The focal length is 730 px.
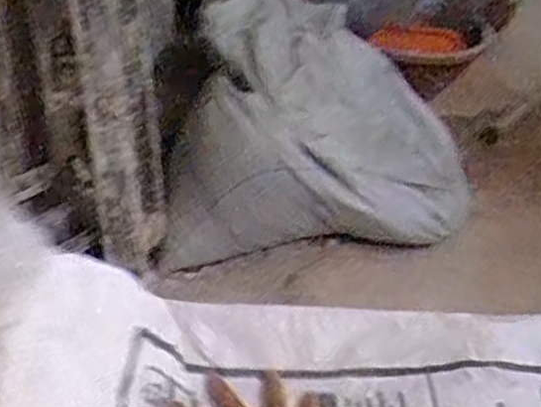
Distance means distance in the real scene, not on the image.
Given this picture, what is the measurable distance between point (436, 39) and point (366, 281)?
2.071ft

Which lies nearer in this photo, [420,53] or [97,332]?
[97,332]

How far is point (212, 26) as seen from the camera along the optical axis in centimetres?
106.0

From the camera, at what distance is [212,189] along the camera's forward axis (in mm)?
999

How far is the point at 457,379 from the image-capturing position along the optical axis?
61.6cm

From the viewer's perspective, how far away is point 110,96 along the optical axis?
890 mm

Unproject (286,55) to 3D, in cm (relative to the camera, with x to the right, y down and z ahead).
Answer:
(2.4, -21.9, 109.2)

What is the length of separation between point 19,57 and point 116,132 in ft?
0.646

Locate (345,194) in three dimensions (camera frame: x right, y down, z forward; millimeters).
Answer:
(98, -12, 965)

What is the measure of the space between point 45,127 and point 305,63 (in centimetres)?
39.4

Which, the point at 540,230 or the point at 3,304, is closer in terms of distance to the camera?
the point at 3,304

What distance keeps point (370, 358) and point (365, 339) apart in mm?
18

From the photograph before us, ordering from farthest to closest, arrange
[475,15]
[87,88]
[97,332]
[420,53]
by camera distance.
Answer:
[420,53]
[475,15]
[87,88]
[97,332]

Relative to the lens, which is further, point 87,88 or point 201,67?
point 201,67

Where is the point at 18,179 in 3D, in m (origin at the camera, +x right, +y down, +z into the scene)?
(-0.368, -0.036, 1.054)

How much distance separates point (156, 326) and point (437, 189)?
0.543 m

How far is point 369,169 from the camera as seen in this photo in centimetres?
109.3

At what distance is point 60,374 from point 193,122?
541 mm

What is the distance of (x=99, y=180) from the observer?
3.042 feet

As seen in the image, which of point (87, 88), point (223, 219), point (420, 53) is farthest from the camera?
point (420, 53)

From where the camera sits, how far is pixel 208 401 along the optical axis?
2.030 feet

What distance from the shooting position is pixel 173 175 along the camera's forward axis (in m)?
1.008

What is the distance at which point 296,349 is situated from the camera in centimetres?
66.0
